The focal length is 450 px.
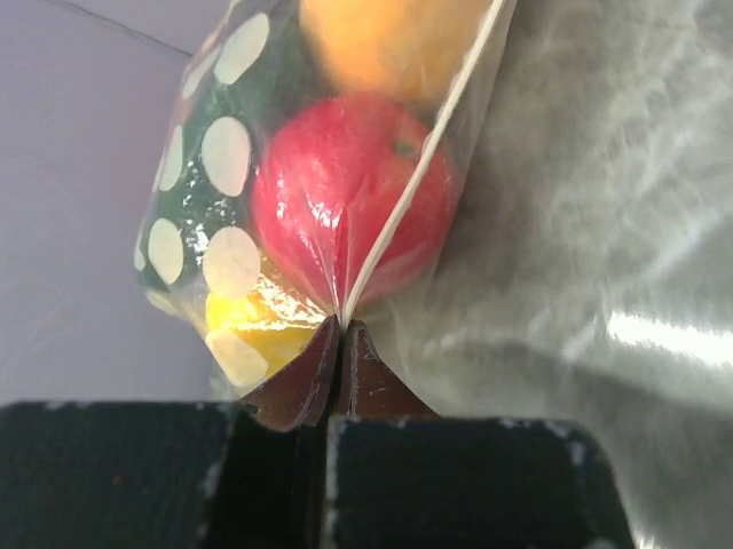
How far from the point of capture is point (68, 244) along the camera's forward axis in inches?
14.57

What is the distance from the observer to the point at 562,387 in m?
0.148

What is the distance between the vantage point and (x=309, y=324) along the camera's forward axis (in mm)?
163

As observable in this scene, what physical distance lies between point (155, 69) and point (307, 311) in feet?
1.125

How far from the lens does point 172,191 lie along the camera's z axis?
0.633 feet

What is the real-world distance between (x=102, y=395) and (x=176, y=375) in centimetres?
6.4

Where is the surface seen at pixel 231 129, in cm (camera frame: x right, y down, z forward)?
(-5.1, -5.7, 17.2)

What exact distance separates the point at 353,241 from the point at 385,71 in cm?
6.7

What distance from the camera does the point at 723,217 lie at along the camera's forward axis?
0.119 metres

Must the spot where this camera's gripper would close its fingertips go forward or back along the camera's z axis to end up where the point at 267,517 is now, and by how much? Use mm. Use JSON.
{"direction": "back", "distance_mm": 99}

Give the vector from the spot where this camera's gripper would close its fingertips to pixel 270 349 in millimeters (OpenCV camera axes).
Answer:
(-30, 10, 23)

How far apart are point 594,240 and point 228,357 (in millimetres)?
144

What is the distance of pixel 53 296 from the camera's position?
36.8 cm

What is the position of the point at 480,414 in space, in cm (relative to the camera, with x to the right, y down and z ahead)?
(4.4, 5.3, 17.2)

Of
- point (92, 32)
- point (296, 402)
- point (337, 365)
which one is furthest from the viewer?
point (92, 32)

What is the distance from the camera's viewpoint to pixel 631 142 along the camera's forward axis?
0.141m

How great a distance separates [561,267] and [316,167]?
90 millimetres

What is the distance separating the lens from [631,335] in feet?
0.437

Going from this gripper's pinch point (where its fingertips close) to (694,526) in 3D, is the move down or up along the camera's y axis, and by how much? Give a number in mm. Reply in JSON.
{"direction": "down", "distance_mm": 47}

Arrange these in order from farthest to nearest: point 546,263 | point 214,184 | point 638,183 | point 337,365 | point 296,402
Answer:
point 214,184 → point 546,263 → point 638,183 → point 337,365 → point 296,402

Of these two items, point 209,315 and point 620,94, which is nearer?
point 620,94

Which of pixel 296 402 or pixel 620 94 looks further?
pixel 620 94

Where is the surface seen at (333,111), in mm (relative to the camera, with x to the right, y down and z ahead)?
(-11, -58, 156)

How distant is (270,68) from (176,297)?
4.31 inches

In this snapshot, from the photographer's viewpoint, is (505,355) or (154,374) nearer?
(505,355)

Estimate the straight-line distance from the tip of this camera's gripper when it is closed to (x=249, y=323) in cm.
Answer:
4.7

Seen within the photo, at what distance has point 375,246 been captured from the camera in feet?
0.471
